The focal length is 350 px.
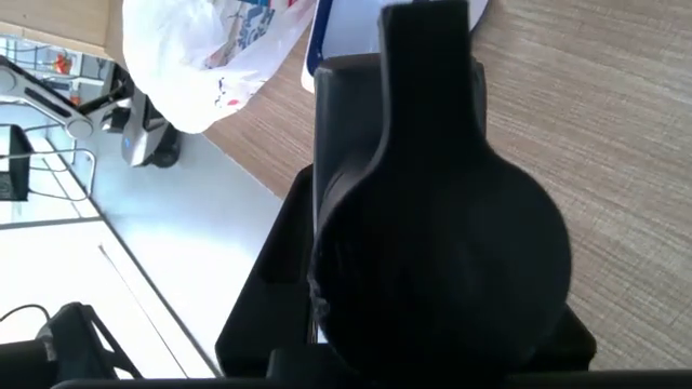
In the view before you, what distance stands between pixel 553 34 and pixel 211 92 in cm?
28.9

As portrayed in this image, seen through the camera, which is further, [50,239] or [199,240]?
[50,239]

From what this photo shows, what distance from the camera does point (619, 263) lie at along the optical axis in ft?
0.615

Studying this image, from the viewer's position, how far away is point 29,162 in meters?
2.544

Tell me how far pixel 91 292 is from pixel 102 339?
6.497 feet

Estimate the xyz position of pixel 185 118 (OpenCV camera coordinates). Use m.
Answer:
(-0.177, -0.083, 0.390)

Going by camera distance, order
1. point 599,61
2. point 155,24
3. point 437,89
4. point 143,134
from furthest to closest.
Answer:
point 143,134, point 155,24, point 599,61, point 437,89

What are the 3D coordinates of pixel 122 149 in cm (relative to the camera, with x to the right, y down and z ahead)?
(-108.7, -21.1, 171.1)

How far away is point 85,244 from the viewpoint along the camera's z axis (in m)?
2.251

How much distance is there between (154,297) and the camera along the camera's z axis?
6.573 ft

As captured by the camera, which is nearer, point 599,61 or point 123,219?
point 599,61

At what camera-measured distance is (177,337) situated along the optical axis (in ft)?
6.174

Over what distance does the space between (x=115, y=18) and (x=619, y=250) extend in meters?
0.749

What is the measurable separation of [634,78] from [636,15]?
33 mm

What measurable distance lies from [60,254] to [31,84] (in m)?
1.206

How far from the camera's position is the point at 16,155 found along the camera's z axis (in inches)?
87.14

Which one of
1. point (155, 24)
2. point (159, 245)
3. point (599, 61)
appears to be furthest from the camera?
point (159, 245)

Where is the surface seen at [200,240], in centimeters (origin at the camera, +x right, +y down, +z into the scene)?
(-71.3, 23.3, 173.3)

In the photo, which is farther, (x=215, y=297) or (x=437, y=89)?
(x=215, y=297)

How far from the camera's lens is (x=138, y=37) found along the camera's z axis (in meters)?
0.334

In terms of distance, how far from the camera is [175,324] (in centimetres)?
193.1

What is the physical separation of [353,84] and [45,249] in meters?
2.757

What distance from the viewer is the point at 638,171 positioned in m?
0.182
